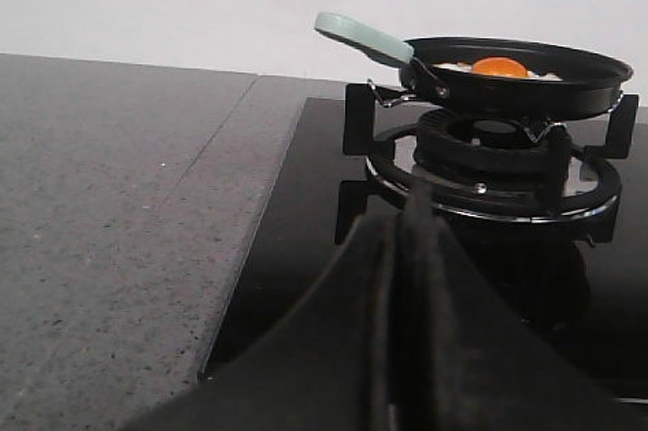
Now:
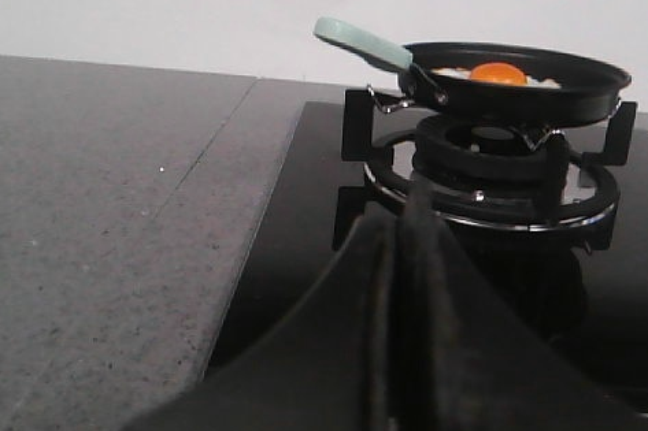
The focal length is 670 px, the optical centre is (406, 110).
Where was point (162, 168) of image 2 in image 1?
[163, 164]
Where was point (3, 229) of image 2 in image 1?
[5, 222]
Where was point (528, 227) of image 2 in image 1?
[530, 219]
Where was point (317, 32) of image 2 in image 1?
[317, 26]
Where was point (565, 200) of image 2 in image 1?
[567, 192]
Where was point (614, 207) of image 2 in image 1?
[616, 199]
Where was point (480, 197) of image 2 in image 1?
[482, 190]
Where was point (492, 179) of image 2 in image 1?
[494, 172]
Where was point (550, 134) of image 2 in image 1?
[551, 127]
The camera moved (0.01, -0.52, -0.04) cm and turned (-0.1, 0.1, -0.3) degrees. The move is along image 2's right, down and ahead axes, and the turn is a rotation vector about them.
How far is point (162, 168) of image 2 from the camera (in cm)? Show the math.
In image 1: (163, 164)
Lens distortion: small
Corrected for the turn = (163, 164) rotated by (0.1, -0.1, 0.3) degrees = (161, 162)
Disparity in y = 162 - 168 = -6 px, too small to triangulate
Depth by eye ≈ 46.1 cm
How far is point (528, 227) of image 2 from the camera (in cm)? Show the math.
In image 1: (530, 219)
Lens distortion: small
Corrected for the turn = (530, 219) rotated by (0.1, -0.1, 0.3) degrees = (528, 218)
Disparity in y = 218 - 227 = -9 px, too small to triangulate
Depth by eye ≈ 40.4 cm
